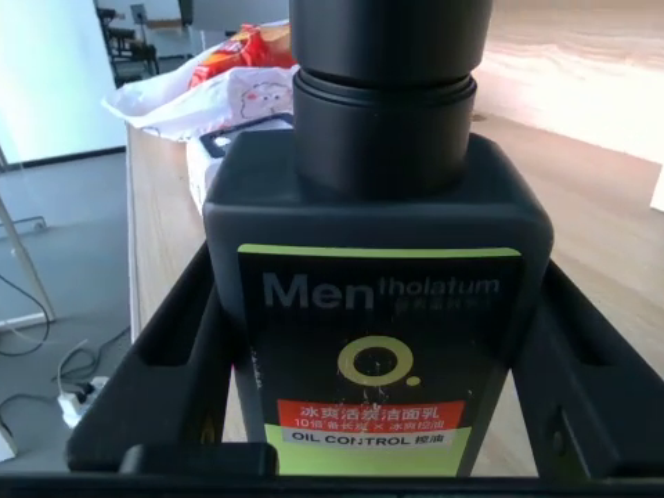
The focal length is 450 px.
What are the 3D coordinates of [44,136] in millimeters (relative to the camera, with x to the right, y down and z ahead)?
(-2207, -868, 3478)

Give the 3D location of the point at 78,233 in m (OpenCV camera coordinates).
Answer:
(-1.423, -0.087, 2.542)

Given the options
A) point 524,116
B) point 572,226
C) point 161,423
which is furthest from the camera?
point 524,116

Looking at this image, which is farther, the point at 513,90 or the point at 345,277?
the point at 513,90

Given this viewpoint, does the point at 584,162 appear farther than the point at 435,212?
Yes

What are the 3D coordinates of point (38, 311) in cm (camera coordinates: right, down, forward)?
(-118.3, 25.5, 182.0)

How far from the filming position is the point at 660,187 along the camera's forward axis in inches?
14.60

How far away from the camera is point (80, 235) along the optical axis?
2.519m

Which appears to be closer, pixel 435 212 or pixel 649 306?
pixel 435 212

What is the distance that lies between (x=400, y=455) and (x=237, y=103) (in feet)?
1.633

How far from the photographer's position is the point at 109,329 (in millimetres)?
1744

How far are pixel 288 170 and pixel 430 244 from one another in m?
0.031

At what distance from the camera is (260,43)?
592 millimetres

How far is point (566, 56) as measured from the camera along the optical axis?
51.6 centimetres

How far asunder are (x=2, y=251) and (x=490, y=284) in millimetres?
2806

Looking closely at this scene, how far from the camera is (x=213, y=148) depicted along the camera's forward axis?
393 millimetres

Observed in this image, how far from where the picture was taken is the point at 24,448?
4.263ft

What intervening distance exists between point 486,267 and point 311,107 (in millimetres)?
42

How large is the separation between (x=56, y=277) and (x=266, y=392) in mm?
2416

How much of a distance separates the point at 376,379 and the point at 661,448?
4.9 cm

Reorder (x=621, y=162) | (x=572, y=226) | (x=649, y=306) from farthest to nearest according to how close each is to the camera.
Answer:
(x=621, y=162) → (x=572, y=226) → (x=649, y=306)

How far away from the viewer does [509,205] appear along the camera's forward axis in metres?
0.079

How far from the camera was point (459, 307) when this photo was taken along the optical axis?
0.283ft
